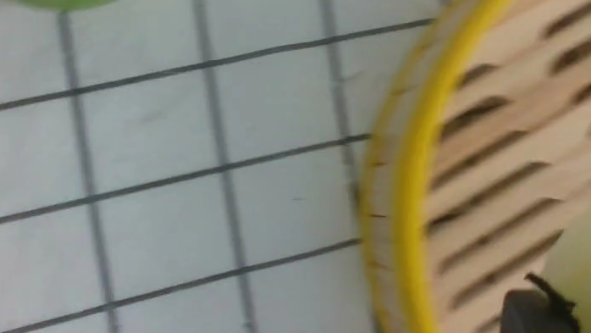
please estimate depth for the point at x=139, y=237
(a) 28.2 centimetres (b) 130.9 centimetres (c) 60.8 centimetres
(a) 28.2 centimetres
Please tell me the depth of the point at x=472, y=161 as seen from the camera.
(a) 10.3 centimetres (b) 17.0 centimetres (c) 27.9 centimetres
(c) 27.9 centimetres
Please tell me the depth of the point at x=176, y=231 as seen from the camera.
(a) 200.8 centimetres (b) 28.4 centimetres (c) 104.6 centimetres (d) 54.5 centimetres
(b) 28.4 centimetres
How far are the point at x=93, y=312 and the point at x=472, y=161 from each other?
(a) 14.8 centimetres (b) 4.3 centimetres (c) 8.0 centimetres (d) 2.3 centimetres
(a) 14.8 centimetres
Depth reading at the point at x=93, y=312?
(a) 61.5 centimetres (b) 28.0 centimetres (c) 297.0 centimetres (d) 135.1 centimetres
(b) 28.0 centimetres
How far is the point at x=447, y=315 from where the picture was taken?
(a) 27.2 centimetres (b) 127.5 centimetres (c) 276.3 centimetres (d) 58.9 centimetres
(a) 27.2 centimetres
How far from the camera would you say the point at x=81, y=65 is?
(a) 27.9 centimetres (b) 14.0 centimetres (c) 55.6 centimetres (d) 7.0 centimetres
(a) 27.9 centimetres
